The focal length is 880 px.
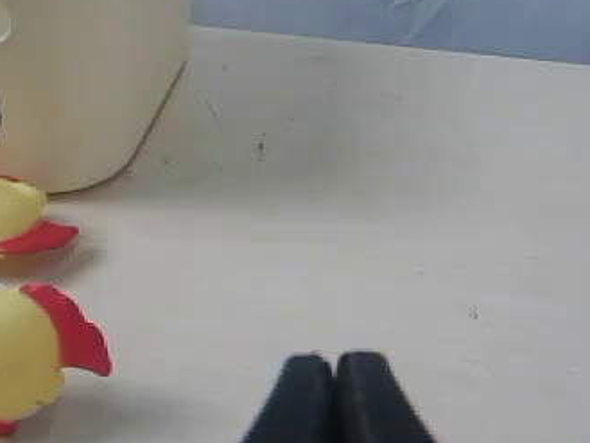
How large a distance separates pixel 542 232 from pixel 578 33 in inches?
13.67

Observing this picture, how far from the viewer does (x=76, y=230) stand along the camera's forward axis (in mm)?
443

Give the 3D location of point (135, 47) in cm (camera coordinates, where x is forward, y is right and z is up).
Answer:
(48.0, -8.6, 9.4)

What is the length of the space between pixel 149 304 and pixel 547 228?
0.22 m

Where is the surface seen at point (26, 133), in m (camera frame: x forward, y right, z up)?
(0.456, -0.137, 0.045)

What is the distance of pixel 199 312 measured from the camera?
0.41m

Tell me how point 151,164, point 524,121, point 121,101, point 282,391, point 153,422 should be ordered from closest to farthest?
point 282,391 < point 153,422 < point 121,101 < point 151,164 < point 524,121

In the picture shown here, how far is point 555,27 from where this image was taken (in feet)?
2.49

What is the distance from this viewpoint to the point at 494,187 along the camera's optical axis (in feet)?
1.69

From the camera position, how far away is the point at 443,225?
48.2cm

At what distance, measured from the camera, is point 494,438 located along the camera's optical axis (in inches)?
14.09

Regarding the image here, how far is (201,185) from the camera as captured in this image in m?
0.51

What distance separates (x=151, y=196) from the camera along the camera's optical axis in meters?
0.49

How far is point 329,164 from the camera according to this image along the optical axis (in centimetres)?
53.1

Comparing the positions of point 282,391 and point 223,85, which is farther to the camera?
point 223,85

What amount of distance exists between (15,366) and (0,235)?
10.9 cm

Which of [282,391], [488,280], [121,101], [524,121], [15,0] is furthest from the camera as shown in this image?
[524,121]

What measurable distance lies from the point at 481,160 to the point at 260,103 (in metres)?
0.15

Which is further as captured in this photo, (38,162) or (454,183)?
(454,183)

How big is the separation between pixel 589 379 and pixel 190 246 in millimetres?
203

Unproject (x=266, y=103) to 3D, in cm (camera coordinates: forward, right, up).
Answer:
(59.3, -1.9, 8.0)

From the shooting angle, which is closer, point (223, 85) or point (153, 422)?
point (153, 422)

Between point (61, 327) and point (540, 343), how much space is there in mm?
212
